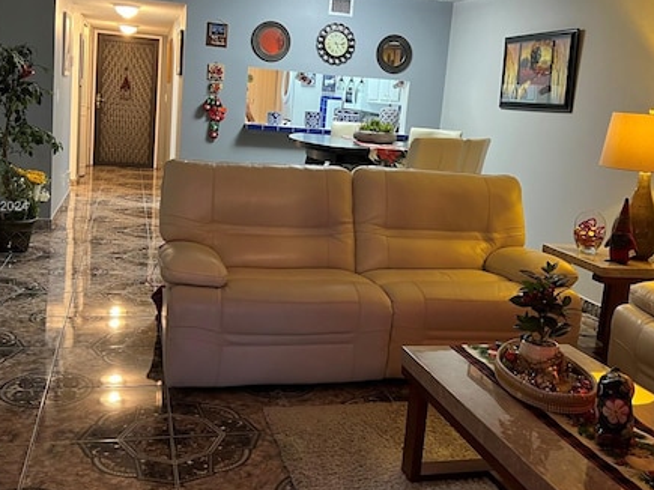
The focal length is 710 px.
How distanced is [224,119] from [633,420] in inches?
221

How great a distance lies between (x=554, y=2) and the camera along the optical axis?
5.51 meters

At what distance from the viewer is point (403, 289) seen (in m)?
3.27

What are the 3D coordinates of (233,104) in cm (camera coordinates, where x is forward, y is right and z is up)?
(701, -93, 140)

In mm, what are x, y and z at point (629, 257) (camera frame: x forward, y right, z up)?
(3718, 1566, -64)

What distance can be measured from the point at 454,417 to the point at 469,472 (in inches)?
19.3

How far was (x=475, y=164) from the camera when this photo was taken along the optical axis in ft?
17.3

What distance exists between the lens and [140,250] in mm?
5490

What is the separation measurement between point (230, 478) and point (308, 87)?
5.48m

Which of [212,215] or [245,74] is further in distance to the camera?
[245,74]

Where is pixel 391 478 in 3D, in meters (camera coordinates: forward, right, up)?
(2.47, 0.22, -0.79)

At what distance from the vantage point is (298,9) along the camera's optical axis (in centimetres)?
690

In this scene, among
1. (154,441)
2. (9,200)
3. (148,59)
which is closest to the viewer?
(154,441)

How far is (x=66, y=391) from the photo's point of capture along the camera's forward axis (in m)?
2.95

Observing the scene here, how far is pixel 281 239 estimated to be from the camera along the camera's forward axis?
3.49 m

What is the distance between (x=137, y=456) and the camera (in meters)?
2.49

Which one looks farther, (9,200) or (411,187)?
(9,200)

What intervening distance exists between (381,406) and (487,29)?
4633mm

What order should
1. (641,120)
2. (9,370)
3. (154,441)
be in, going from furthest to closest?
(641,120) → (9,370) → (154,441)

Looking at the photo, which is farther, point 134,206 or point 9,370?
point 134,206

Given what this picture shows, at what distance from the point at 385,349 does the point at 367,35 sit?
473 centimetres

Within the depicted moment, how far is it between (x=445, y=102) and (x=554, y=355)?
5.58m

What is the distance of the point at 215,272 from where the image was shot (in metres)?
2.98
